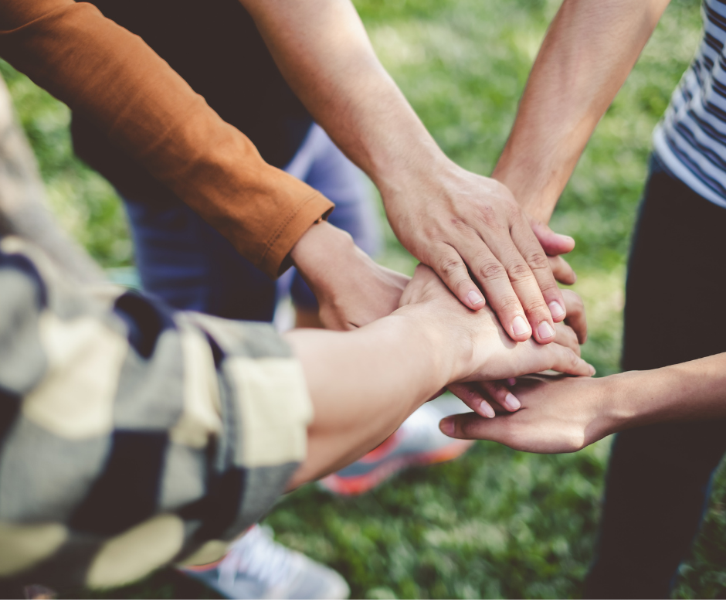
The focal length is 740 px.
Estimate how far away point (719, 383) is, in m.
0.623
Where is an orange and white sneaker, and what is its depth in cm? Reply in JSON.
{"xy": [401, 451], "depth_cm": 105.1}
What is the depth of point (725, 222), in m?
0.685
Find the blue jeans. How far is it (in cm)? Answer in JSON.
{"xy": [219, 266], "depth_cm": 81.6}
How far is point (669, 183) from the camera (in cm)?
72.0
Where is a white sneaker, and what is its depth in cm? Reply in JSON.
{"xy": [270, 573], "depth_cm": 92.4}
